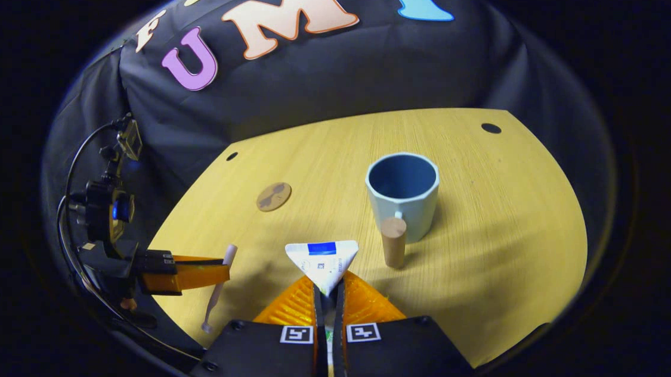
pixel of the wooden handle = (393,241)
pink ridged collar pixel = not visible
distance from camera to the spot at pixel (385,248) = 0.16 m
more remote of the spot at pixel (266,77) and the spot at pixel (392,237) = the spot at pixel (266,77)
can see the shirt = no
